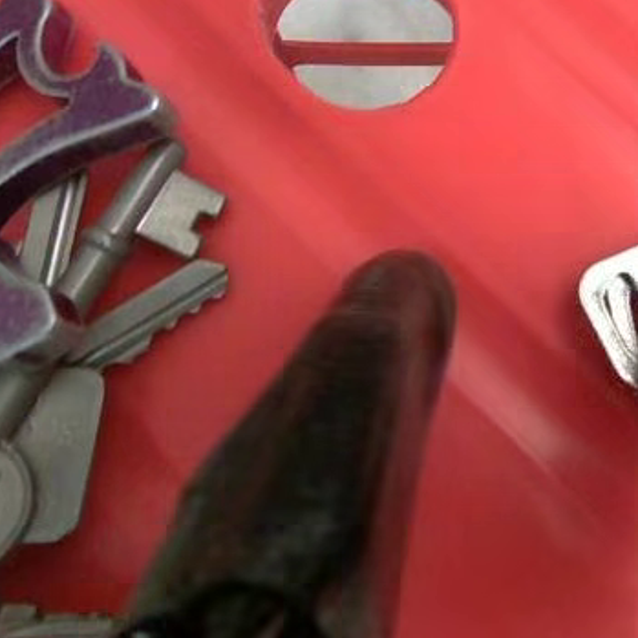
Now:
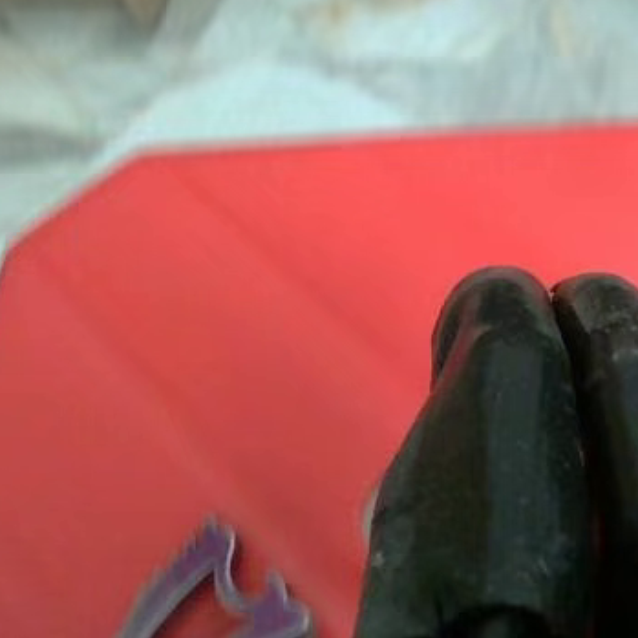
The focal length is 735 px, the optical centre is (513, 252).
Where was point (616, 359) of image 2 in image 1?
on the gripper
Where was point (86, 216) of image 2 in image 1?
out of view
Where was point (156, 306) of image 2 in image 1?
out of view
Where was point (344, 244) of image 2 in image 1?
out of view
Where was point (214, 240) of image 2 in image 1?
out of view
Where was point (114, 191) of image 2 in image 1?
out of view
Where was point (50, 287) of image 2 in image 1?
out of view
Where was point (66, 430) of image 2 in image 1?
out of view
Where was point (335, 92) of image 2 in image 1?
out of view
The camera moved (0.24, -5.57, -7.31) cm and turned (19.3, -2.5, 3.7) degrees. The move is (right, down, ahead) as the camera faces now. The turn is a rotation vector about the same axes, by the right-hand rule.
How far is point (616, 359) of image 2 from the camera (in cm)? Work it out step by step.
Same point in image 1: it moves with the camera, so can't triangulate
Estimated depth ≈ 6.8 cm
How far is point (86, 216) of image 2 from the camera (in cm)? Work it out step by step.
Same point in image 1: out of view, so can't triangulate
Estimated depth ≈ 25.0 cm
